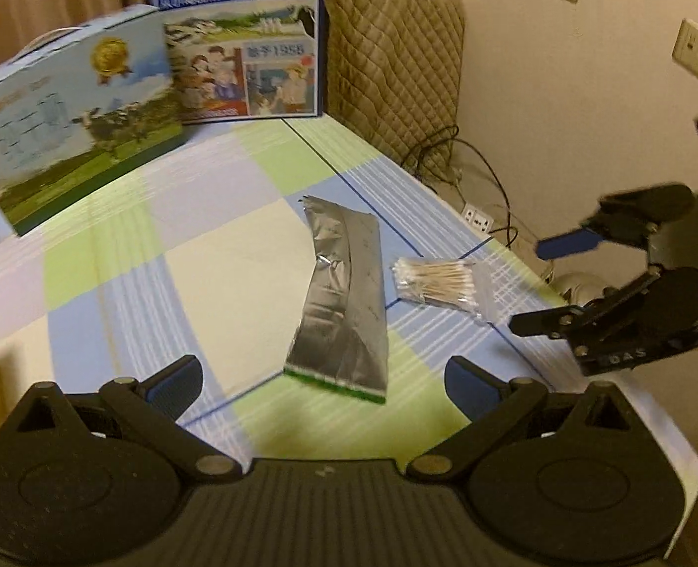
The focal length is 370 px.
which one is more distant the surface at (x=504, y=84) or the surface at (x=361, y=250)
Return JSON. Answer: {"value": "surface at (x=504, y=84)"}
Hey, which is nearer the camera, the surface at (x=474, y=113) or the surface at (x=117, y=59)? Return JSON. Answer: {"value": "surface at (x=117, y=59)"}
How far is the surface at (x=545, y=296) from me, looking through this camera, in cm? Return JSON. Answer: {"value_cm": 33.8}
How far is the surface at (x=56, y=141) from me, looking through this camera, in cm? Return JSON. Answer: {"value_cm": 30.4}
How far is the surface at (x=504, y=84) to the surface at (x=411, y=157), in cm? Return JSON. Answer: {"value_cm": 29.1}
